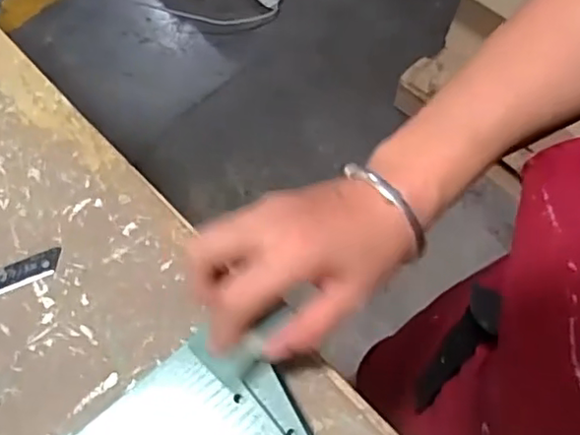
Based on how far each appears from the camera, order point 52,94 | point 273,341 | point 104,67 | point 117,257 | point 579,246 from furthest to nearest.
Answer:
1. point 104,67
2. point 52,94
3. point 117,257
4. point 273,341
5. point 579,246

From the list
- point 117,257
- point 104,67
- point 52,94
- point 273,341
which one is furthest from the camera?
point 104,67

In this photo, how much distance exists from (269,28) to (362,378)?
1.321 meters

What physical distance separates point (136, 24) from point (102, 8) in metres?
0.145

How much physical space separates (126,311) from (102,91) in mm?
1384

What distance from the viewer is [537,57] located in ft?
1.166

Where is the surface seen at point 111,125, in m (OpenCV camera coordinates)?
(-0.445, -0.230, 1.494)

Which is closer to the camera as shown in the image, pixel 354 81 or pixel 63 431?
pixel 63 431

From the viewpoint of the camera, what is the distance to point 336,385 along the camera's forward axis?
0.390 m

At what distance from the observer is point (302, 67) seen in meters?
1.522

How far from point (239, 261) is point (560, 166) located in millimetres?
154

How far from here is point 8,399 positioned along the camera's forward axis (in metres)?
0.378

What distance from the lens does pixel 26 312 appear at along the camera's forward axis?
1.320 ft

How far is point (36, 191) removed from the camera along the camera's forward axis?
1.447ft

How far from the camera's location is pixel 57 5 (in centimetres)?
182.5

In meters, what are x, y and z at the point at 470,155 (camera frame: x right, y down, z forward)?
(0.099, -0.035, 0.346)

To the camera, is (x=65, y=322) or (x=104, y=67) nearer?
(x=65, y=322)

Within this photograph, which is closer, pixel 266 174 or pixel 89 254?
pixel 89 254

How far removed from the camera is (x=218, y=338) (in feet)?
1.057

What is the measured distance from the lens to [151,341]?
396 millimetres

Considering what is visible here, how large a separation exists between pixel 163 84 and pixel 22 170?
1.319m

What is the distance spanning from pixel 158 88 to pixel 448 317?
1.281 meters

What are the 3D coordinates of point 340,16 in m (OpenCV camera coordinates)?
(0.149, -0.601, 1.816)
